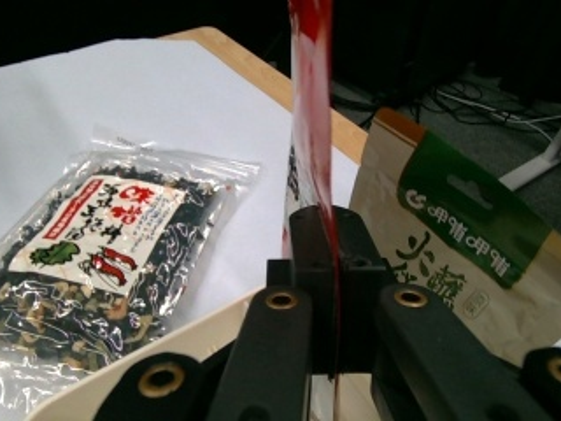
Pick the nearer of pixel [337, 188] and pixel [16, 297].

pixel [16, 297]

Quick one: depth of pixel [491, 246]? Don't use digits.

seventeen centimetres

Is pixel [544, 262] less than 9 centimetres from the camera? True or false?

false

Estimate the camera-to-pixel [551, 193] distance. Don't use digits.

one hundred thirty-eight centimetres

